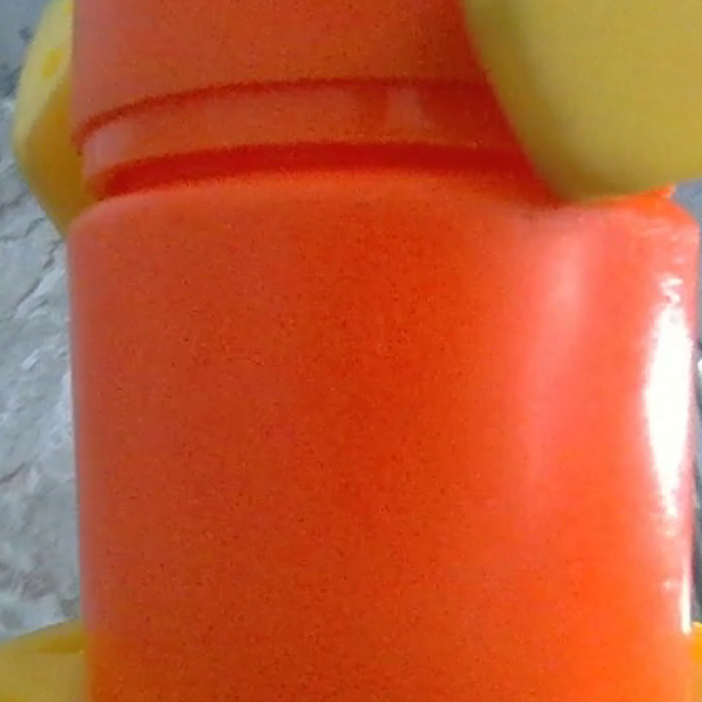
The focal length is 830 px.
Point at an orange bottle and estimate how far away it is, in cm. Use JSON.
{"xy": [386, 376], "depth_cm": 4.9}
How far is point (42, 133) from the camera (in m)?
0.074
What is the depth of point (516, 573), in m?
0.052
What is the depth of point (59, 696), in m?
0.067
